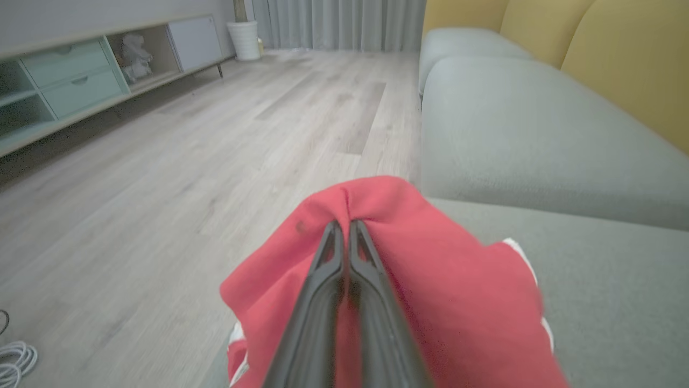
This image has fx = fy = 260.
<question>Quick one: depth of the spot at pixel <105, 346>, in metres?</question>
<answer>0.588 metres</answer>
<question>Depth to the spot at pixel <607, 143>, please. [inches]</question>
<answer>21.1 inches</answer>
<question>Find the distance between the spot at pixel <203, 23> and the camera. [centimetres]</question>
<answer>201.6 centimetres</answer>
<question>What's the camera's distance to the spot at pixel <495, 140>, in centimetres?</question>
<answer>57.2 centimetres</answer>
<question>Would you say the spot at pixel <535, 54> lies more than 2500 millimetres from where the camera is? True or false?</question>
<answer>False</answer>
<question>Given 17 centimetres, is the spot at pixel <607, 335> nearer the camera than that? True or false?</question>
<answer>False</answer>
